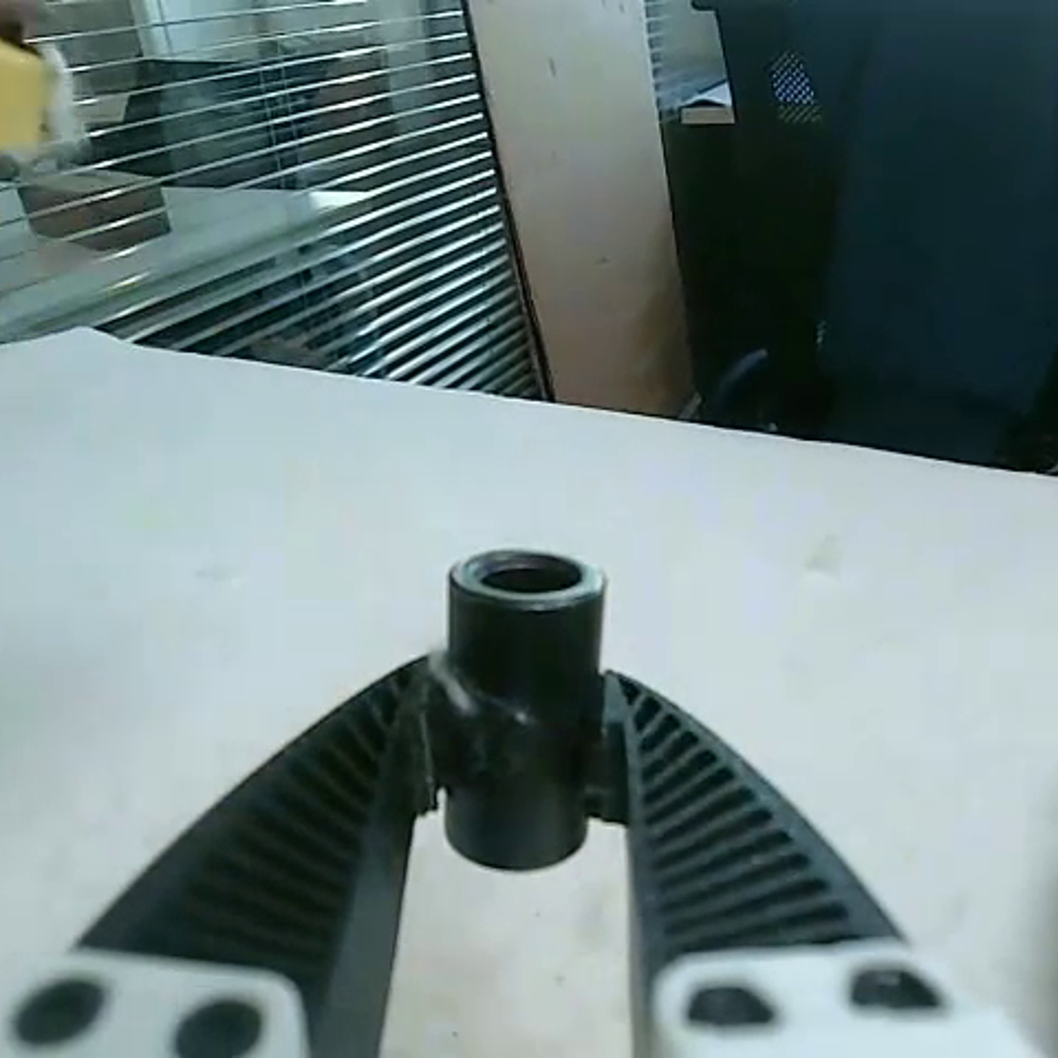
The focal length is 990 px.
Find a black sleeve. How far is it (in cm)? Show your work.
Position in the image: (525, 695)
Edge pixels: (516, 549), (516, 869)
Size in pixels = 869 − 549 = 320 px
Physical size ≈ 4.2 cm
Distance = focal length × physical size ÷ size in pixels = 990 × 4.2 ÷ 320 = 13.0 cm
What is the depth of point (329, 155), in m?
0.962
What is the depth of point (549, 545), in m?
0.401
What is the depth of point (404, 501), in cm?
44.6
